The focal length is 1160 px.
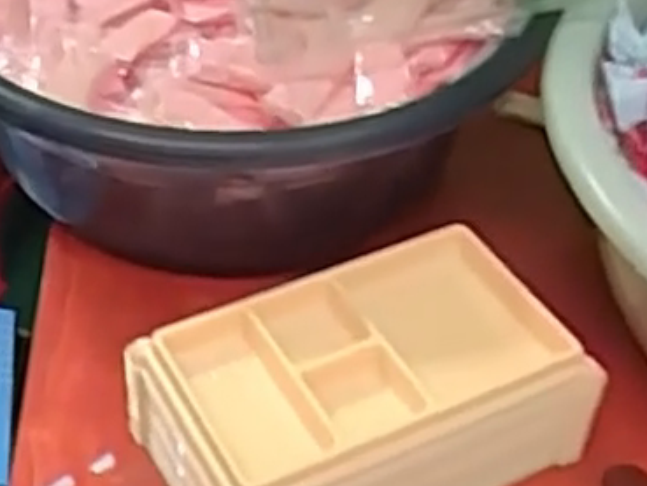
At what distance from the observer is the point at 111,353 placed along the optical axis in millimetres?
437

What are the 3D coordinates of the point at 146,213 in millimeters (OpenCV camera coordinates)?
(-67, -11, 440)

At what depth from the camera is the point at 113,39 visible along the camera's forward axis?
18.82 inches

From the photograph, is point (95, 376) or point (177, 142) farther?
point (95, 376)

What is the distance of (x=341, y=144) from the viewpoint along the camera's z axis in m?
0.40

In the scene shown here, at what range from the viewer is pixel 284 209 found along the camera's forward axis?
0.44 metres

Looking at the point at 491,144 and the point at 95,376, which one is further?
the point at 491,144

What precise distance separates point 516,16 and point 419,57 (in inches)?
1.55

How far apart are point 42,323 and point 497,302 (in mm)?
173

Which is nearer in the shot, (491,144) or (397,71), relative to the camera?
(397,71)

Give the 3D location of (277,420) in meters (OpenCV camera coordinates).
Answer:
(-0.016, 0.061, 0.406)

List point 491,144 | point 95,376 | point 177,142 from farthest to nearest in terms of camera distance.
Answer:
point 491,144 > point 95,376 > point 177,142

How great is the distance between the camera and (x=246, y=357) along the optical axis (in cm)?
39.6

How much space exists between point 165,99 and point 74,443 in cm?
13.8

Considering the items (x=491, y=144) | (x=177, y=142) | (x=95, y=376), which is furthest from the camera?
(x=491, y=144)

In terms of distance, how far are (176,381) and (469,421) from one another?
9.4 centimetres

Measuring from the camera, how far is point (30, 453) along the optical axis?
41.5 cm

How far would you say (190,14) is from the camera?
0.48 meters

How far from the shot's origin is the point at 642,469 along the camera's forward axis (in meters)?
0.43

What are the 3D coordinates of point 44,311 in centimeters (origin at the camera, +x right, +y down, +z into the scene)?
(-11.0, 2.7, 45.4)

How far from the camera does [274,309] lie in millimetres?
406

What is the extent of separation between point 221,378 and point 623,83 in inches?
7.21

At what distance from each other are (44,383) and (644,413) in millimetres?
222
